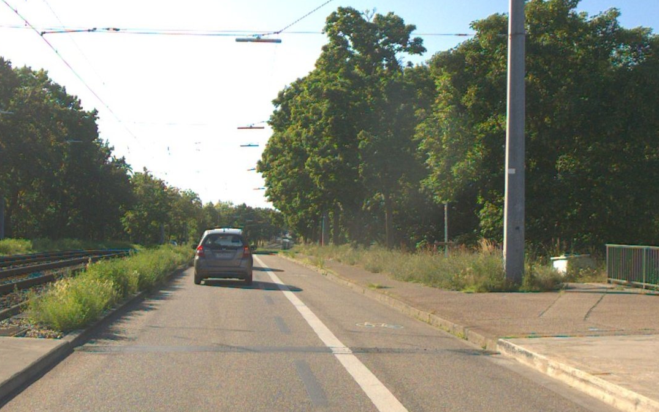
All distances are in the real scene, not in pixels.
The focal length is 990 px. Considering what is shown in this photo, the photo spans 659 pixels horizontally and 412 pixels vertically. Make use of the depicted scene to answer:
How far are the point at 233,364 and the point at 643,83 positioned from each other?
2818cm

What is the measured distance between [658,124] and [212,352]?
27036mm

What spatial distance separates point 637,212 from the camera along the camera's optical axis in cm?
3399

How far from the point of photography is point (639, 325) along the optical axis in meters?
15.0

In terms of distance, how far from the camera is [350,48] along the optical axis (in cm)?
4458

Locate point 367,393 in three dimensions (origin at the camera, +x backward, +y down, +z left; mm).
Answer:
(-9334, 1676, -353)

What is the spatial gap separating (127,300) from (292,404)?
10711mm

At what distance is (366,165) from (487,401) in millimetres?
31383

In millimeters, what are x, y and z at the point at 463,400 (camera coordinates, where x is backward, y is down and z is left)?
(-9231, 1710, -1235)

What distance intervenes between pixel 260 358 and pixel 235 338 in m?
2.22

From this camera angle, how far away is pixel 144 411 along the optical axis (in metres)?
8.13

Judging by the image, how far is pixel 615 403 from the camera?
9393mm

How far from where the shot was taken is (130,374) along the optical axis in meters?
9.99

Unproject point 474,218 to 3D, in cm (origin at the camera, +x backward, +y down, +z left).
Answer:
(-5196, 61, -749)

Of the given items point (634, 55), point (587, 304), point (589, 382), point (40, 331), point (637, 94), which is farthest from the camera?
point (634, 55)

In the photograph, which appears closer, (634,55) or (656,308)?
(656,308)

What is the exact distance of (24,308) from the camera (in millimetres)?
16179

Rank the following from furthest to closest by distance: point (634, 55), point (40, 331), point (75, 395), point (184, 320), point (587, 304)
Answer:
point (634, 55), point (587, 304), point (184, 320), point (40, 331), point (75, 395)

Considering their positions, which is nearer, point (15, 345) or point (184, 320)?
point (15, 345)

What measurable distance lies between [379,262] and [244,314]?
2035cm

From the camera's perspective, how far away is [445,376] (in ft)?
35.2

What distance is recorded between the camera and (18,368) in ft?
31.2

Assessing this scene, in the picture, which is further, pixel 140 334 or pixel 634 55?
pixel 634 55
